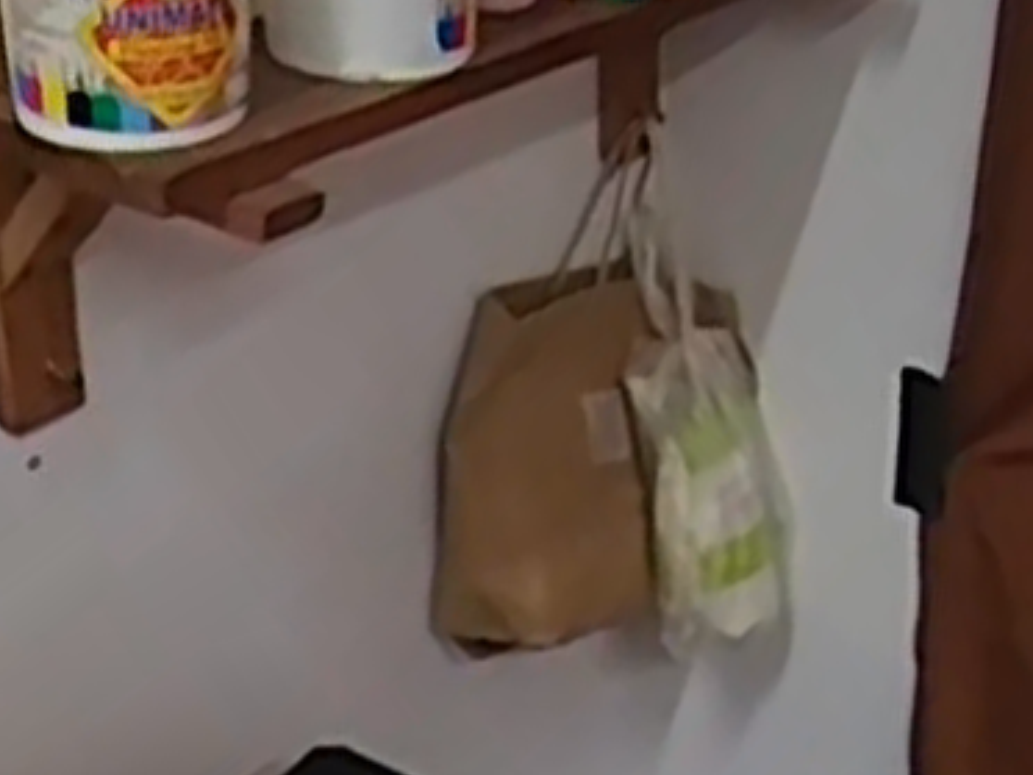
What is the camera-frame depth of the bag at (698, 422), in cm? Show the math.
Opposite edges: (651, 131), (725, 642)
Real size across the line of sight ≈ 38.0 cm
Apparent size = √((725 − 651)² + (642 − 131)²) = 516 px
Focal length ≈ 1990 px
Distance = focal length × real size ÷ apparent size = 1990 × 38.0 ÷ 516 = 146.6 cm
